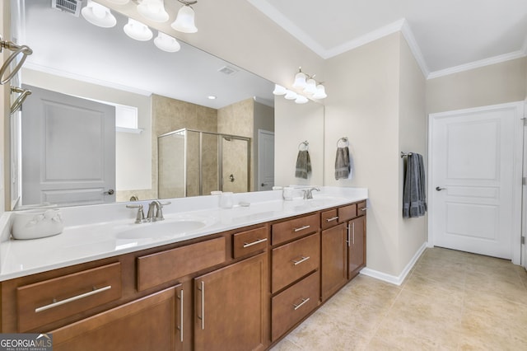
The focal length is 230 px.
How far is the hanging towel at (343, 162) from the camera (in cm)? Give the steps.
Edges: (343, 147), (342, 178)
Real size ≈ 34.8 cm
Size in pixels = sqrt((343 - 342)^2 + (178 - 147)^2) = 31 px
Distance from the camera = focal length * real size / size in pixels = 230 * 34.8 / 31 = 258.2 cm
